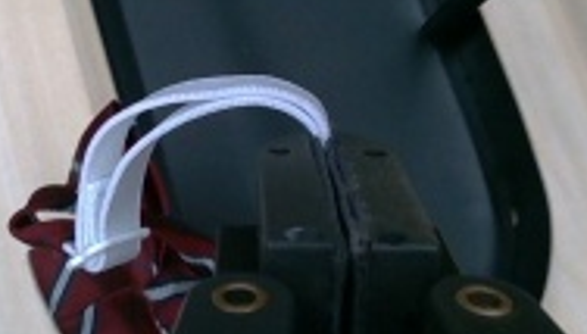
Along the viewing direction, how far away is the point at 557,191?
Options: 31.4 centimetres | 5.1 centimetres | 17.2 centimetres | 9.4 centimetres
31.4 centimetres
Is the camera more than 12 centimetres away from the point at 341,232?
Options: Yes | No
No
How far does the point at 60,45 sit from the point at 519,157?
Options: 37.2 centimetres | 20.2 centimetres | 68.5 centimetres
20.2 centimetres
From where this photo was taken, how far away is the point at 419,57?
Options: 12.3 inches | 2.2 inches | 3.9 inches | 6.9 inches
12.3 inches
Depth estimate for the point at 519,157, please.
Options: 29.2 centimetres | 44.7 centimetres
29.2 centimetres
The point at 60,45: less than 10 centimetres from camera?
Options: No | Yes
No
